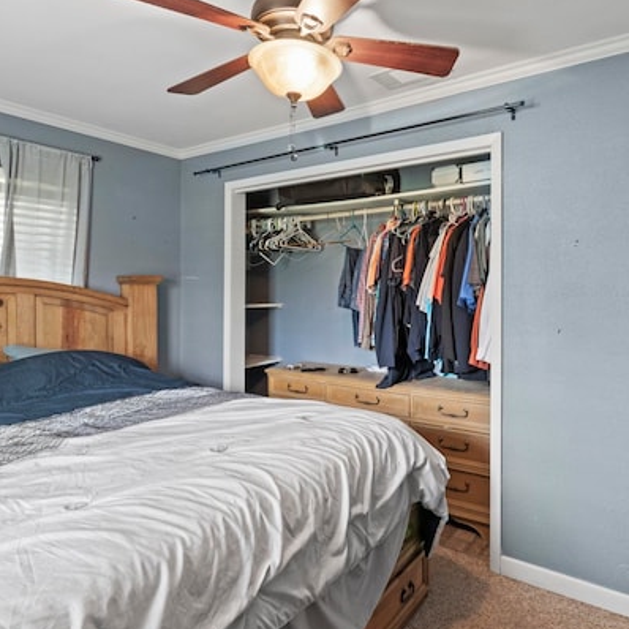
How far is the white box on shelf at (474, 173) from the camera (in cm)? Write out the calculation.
Opposite edges: (458, 173), (491, 170)
Real span ~ 18.6 cm
Span in pixels = sqrt((491 - 458)**2 + (173 - 170)**2) = 33 px
Focal length ~ 490 px
Distance = focal length * real span / span in pixels = 490 * 18.6 / 33 = 276.2 cm
